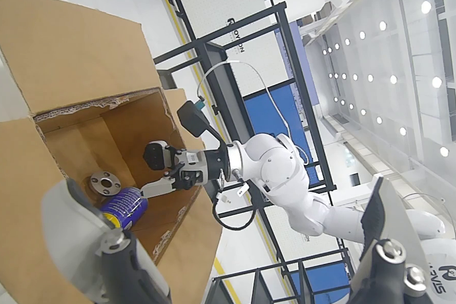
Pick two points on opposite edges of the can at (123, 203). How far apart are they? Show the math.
Physical size ~ 6.0 cm
Edges: (115, 195), (138, 219)
Apparent size = sqrt((138 - 115)**2 + (219 - 195)**2) = 33 px
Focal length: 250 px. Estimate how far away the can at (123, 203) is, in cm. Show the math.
Distance = focal length * physical size / apparent size = 250 * 6.0 / 33 = 45.5 cm
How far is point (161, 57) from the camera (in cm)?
100.6
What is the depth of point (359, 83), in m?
6.21
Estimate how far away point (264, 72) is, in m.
3.02
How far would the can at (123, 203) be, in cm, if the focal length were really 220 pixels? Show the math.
Distance = focal length * physical size / apparent size = 220 * 6.0 / 33 = 40.0 cm
